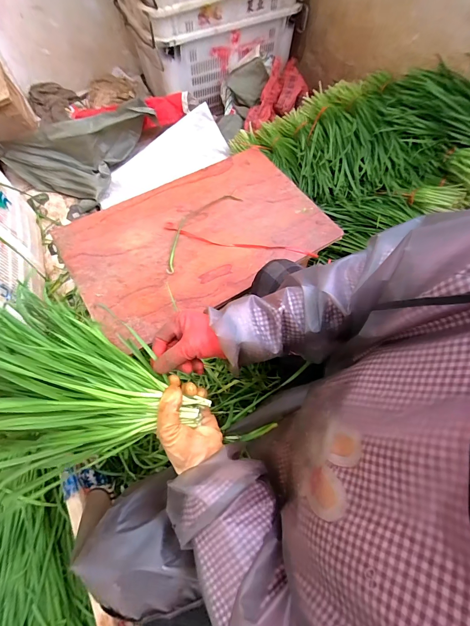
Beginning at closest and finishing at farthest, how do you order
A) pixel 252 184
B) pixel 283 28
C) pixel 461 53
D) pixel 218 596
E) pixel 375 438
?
1. pixel 375 438
2. pixel 218 596
3. pixel 252 184
4. pixel 461 53
5. pixel 283 28

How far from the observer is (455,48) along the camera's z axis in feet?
3.214

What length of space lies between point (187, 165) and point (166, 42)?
1.554 feet

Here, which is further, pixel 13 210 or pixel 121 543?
pixel 13 210

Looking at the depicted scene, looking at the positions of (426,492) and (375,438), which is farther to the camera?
(375,438)

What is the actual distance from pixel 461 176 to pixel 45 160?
152.7 centimetres

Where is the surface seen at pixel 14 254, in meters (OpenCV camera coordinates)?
(-0.655, -0.174, 0.928)

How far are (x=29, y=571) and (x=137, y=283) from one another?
1.901 ft

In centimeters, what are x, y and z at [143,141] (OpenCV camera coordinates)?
(-43.6, -81.9, 148.9)

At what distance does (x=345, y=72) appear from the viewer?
141.9cm

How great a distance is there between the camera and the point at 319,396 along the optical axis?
37.5cm

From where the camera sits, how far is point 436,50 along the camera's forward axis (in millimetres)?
1019

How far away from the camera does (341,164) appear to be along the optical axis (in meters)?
1.022

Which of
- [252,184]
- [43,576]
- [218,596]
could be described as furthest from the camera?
[252,184]

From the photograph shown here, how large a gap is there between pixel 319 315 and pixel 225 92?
1479 mm

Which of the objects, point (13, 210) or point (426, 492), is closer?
point (426, 492)

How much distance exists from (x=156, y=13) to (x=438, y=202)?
1224 millimetres

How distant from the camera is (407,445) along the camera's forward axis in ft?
0.732

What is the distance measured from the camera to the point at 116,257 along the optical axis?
0.716 m

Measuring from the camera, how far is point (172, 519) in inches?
14.55

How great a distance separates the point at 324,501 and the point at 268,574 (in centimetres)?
11.6

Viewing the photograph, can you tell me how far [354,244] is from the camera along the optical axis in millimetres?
1022

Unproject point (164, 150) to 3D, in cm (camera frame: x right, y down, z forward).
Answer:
(-29.7, -68.3, 130.8)
